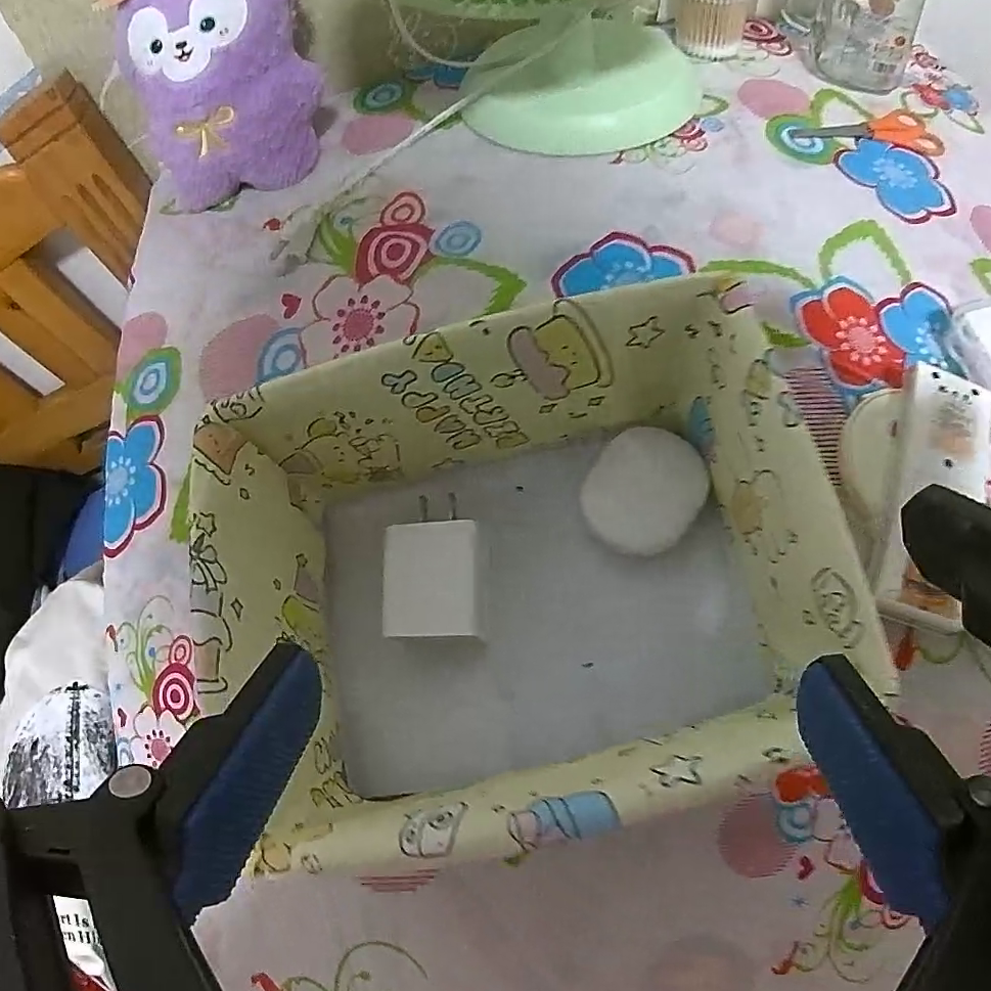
Hey, how wide's the white rounded case at [643, 490] (inches)?
Answer: 2 in
Between the white charger at [431, 579] and the white rounded case at [643, 490], what's the distance (inches)?
Answer: 4 in
Camera-wise, the fabric bin at [794, 481] or the white charger at [431, 579], which is closer?
Answer: The fabric bin
